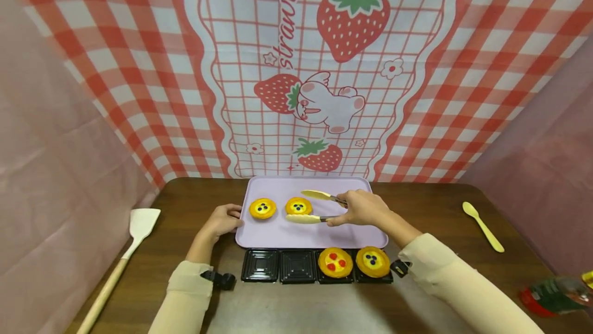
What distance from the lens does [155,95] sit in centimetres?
49.8

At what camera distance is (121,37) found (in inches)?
16.31

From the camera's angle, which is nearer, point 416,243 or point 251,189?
point 416,243

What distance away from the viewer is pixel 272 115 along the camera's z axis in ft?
1.779

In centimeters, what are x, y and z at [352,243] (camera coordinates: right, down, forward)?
(13.9, 21.1, 55.0)

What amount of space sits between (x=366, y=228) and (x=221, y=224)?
36.4cm

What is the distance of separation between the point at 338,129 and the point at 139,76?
458 millimetres

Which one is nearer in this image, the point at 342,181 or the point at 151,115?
the point at 151,115

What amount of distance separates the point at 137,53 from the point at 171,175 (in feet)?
1.296

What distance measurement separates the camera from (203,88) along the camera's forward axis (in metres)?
0.482

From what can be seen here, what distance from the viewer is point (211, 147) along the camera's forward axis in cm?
62.1

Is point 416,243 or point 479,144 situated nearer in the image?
point 416,243

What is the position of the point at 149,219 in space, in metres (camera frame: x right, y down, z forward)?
(-0.366, 0.147, 0.557)

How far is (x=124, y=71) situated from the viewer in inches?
18.03

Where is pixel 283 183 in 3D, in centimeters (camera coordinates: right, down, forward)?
(-4.1, 5.9, 73.6)

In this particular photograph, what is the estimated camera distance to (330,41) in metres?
0.404

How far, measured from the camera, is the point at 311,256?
0.526m

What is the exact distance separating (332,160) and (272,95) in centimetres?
28.0

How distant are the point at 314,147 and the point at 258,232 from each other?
290mm

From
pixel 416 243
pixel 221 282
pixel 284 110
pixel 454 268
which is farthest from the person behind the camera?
pixel 284 110

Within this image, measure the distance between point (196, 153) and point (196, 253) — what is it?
317mm

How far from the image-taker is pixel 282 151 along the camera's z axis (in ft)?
2.089

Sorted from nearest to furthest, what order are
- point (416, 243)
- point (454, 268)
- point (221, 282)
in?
point (454, 268) < point (416, 243) < point (221, 282)
